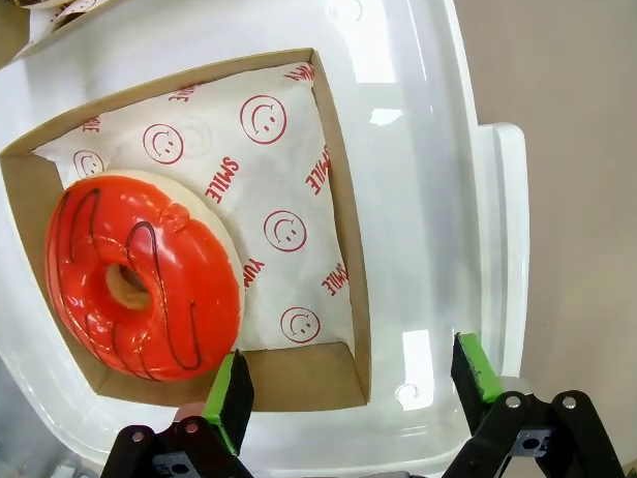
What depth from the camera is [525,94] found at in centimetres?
12.7

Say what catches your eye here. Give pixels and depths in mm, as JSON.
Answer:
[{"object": "red donut", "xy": [143, 274], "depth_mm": 122}]

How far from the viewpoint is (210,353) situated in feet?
0.441

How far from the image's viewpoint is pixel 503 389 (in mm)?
99

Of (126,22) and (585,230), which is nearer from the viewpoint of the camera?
(126,22)

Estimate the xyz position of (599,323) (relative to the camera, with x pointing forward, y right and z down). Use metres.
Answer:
(0.161, 0.154, 0.046)

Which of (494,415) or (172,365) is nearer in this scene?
(494,415)

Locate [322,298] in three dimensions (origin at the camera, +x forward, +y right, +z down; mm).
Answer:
(157, 2, 25)

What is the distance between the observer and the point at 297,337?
165mm

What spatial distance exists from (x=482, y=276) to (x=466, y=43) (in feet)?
0.293

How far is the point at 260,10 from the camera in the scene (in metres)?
0.119

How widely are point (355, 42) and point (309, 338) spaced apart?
0.124m

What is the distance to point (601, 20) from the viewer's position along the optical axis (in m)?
0.109

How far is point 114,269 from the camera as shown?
5.27 inches

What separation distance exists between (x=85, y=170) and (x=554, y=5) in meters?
0.214

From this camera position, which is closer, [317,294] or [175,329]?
[175,329]

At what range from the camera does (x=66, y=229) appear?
12.1cm

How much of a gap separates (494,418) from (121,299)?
0.139 metres
